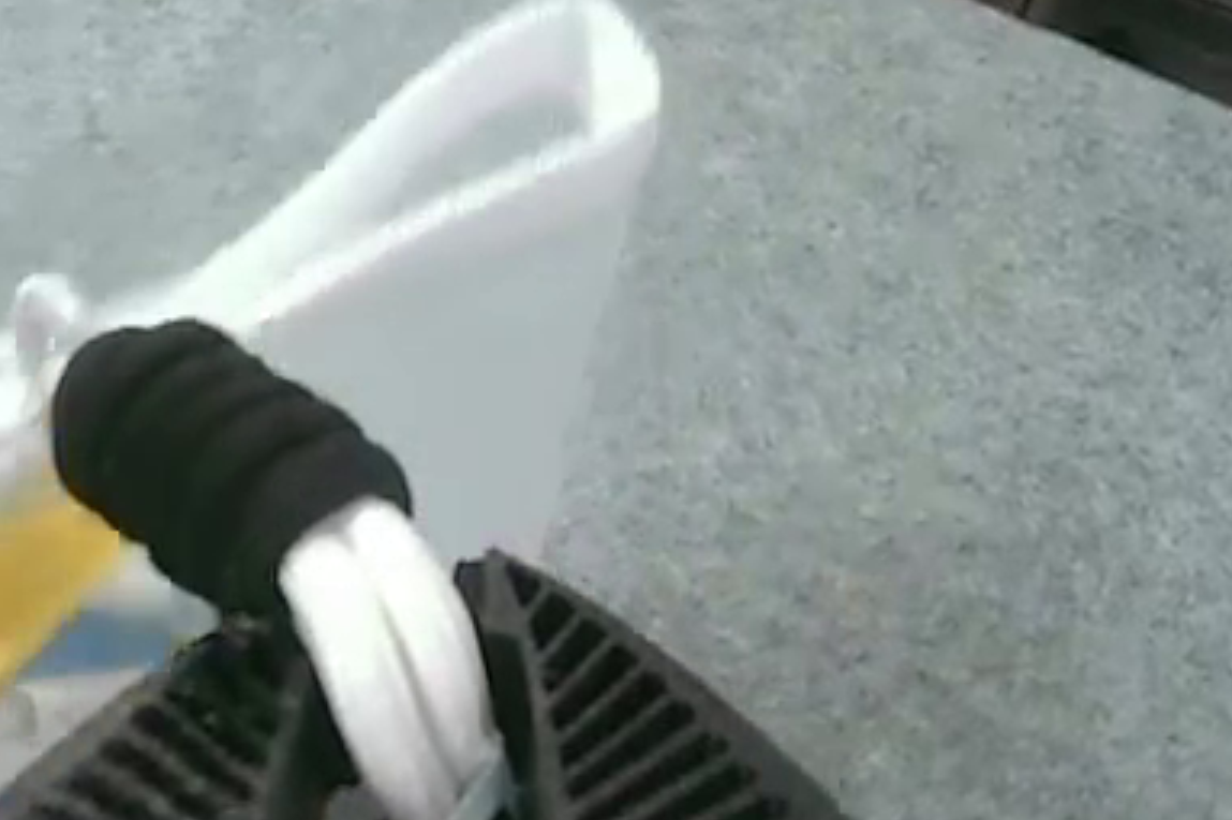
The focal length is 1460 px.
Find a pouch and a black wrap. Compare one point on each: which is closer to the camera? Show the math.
Pouch: at (471, 233), depth: about 16.8 cm
Black wrap: at (226, 455), depth: about 12.1 cm
Comparison: 12.1 < 16.8
Closer: black wrap
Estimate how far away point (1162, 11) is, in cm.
138.1
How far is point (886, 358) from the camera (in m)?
0.42
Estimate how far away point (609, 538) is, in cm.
38.6
